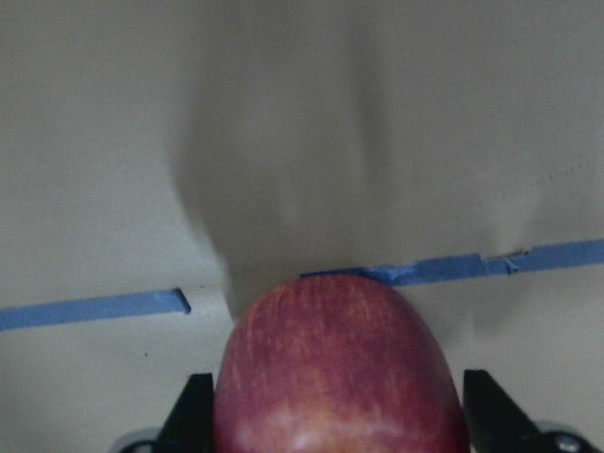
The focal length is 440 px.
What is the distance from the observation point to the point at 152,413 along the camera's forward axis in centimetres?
18.1

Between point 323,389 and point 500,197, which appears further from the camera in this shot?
point 500,197

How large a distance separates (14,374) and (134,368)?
0.050 m

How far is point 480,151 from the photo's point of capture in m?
0.121

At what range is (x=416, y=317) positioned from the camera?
0.139 m

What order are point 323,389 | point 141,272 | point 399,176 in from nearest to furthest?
1. point 323,389
2. point 399,176
3. point 141,272

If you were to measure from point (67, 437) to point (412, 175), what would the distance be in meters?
0.184

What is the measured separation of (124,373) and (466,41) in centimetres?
16.3

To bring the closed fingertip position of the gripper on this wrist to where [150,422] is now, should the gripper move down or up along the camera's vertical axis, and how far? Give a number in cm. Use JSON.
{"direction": "down", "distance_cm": 2.4}

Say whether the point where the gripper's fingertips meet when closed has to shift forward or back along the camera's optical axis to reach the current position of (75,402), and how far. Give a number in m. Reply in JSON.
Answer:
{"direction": "forward", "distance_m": 0.019}

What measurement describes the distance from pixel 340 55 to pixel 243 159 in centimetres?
3.8

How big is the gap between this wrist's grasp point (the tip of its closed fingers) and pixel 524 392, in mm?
73

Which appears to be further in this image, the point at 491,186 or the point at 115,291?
the point at 115,291

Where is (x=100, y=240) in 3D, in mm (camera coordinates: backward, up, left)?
(-140, -4, 65)

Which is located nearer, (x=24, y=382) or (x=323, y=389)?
(x=323, y=389)

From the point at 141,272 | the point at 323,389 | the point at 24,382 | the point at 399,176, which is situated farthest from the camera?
the point at 24,382

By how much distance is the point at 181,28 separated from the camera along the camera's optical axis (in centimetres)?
10.8

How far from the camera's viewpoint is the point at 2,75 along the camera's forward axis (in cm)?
11.5

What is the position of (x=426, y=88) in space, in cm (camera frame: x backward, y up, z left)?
(-11.3, 3.6, -3.2)

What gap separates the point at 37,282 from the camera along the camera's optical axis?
150mm

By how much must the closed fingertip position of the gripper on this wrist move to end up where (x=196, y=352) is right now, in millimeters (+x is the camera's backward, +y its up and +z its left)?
(-2, 11, 52)

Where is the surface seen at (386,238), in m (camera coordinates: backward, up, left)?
(-0.136, -0.003, -0.026)

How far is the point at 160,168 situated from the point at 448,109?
82 mm

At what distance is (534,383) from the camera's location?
16.6 cm

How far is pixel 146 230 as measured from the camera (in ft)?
0.452

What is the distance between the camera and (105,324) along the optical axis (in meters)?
0.158

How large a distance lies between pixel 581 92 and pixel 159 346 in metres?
0.156
